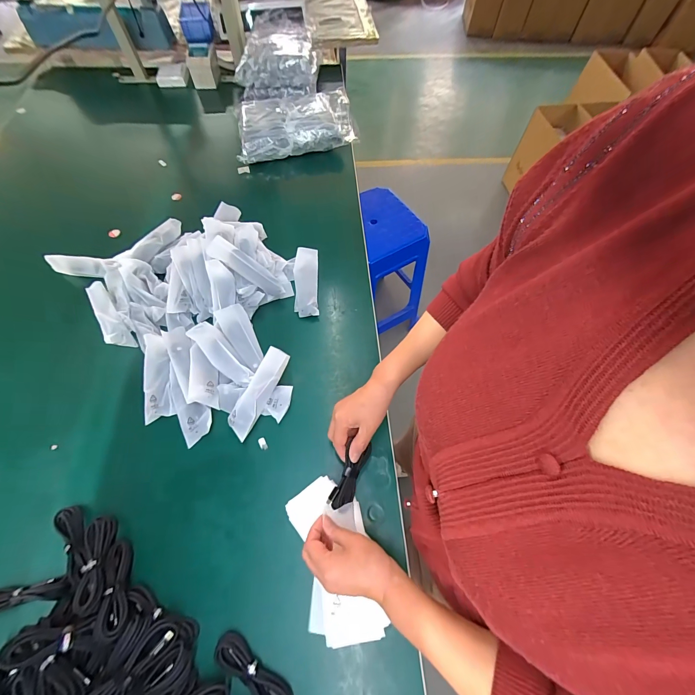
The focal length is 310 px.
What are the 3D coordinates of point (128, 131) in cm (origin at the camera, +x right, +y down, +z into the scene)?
(-61.2, -60.4, 87.7)

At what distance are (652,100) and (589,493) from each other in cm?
21.3

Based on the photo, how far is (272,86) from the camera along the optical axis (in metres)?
0.931

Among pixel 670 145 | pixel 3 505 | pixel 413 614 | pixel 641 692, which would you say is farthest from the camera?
pixel 3 505

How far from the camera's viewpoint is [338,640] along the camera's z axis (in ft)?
1.320

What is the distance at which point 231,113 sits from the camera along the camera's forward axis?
96.3 cm

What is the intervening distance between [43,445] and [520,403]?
0.704 meters

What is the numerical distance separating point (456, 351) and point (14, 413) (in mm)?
715

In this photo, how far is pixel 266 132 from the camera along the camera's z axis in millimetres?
842

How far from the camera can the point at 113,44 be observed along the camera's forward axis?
915 millimetres

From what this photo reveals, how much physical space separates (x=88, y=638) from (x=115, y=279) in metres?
0.576

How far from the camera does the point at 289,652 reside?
1.335ft

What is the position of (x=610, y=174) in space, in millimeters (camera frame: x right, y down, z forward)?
(153, -101, 182)

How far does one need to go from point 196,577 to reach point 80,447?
29.8 centimetres

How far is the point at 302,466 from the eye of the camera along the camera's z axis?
0.509 metres

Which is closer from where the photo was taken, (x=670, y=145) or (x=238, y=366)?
(x=670, y=145)

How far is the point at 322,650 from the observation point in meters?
0.411

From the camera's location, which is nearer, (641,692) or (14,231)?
(641,692)

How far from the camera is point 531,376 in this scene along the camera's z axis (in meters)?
0.188

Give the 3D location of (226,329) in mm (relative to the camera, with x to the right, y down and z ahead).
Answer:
(-225, -33, 582)

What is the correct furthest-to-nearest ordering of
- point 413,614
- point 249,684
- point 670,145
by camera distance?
point 249,684 → point 413,614 → point 670,145

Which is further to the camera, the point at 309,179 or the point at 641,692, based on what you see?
the point at 309,179

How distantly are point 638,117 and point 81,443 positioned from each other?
2.531 feet
